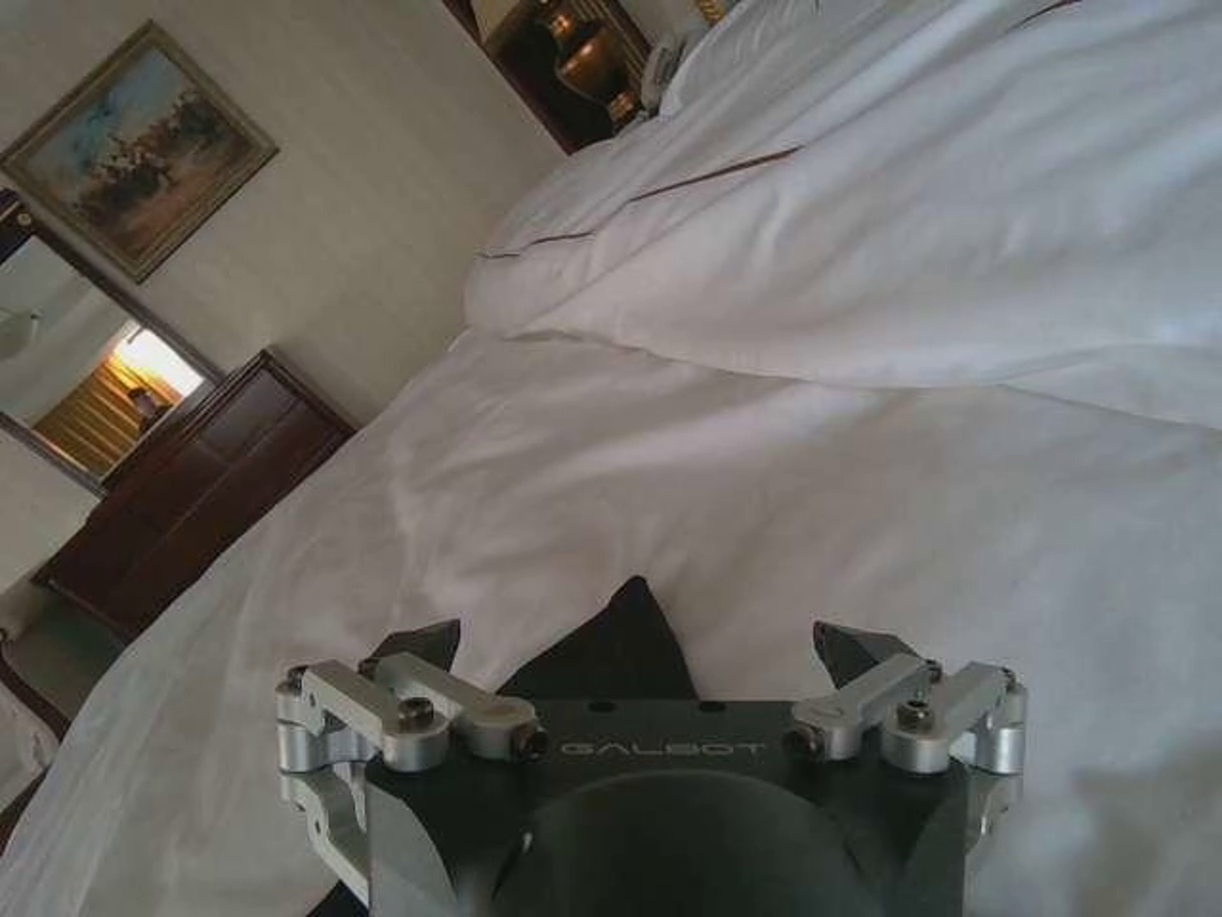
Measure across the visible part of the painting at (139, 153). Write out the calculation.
True size ≈ 80.0 cm
Endpoints: (67, 223), (213, 83)
Apparent size = √((213 - 67)² + (223 - 83)²) = 202 px
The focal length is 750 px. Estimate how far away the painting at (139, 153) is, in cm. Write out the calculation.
Depth = focal length · true size / apparent size = 750 · 80.0 / 202 = 297.0 cm
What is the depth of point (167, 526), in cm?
281.8
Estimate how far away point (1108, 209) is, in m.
0.258
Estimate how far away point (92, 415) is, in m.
3.036
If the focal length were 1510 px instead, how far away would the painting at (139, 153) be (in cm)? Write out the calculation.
Depth = focal length · true size / apparent size = 1510 · 80.0 / 202 = 598.0 cm
